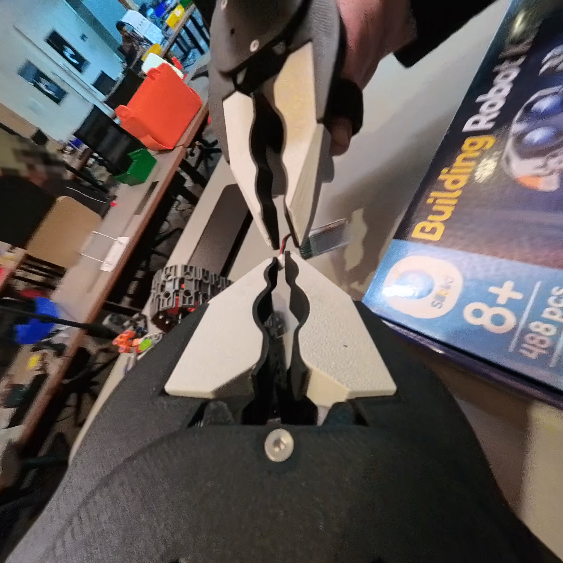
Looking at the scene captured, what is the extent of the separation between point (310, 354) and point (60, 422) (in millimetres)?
3285

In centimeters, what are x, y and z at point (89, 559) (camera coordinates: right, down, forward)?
(-2.9, 4.3, 3.6)

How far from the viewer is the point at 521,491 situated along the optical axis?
0.140m

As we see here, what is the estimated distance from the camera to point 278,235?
153 mm

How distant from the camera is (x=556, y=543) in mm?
127

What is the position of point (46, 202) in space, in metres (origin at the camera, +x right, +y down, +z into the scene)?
(-1.113, -0.372, 1.117)

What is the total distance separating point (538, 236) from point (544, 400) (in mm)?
87

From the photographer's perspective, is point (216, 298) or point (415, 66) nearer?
point (216, 298)

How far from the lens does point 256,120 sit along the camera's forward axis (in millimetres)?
141

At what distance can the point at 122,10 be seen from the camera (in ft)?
16.278

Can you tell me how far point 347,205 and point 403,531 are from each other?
28.4cm

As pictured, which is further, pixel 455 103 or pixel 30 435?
pixel 30 435

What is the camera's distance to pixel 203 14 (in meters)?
0.562

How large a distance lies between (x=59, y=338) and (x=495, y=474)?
5.640 ft

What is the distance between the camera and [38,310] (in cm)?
138.5

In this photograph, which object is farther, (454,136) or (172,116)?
(172,116)

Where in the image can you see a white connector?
(280, 261)

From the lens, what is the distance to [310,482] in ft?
0.145
